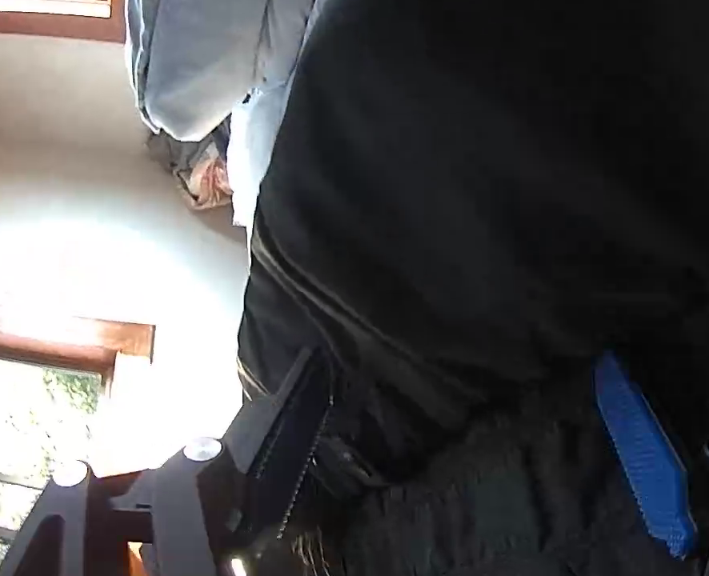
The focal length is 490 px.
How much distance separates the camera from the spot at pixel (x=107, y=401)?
163cm

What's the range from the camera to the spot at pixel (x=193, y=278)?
198cm

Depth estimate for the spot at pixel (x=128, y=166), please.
219cm

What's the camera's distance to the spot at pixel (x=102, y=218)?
199cm

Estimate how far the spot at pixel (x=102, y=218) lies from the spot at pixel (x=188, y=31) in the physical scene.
141cm

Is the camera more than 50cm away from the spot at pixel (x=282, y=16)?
yes

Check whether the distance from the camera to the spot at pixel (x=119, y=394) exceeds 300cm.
no

